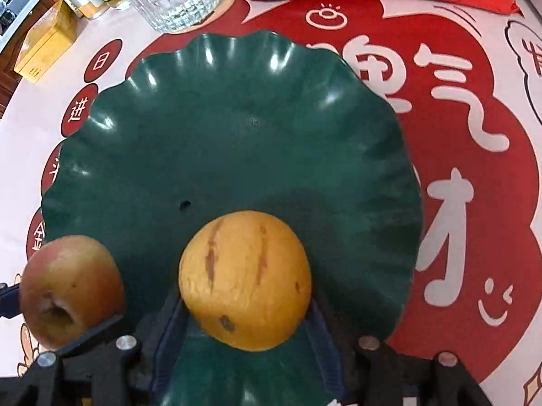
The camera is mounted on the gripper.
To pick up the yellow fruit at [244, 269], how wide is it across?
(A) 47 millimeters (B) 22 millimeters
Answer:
(A)
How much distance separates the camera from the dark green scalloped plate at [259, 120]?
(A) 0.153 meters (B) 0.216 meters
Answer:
(A)
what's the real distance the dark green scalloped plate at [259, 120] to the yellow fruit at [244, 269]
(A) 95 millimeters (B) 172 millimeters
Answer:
(A)
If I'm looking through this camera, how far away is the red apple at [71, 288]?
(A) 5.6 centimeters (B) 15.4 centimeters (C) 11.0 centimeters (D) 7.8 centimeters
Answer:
(C)
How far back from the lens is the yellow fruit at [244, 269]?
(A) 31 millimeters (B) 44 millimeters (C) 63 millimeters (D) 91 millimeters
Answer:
(D)
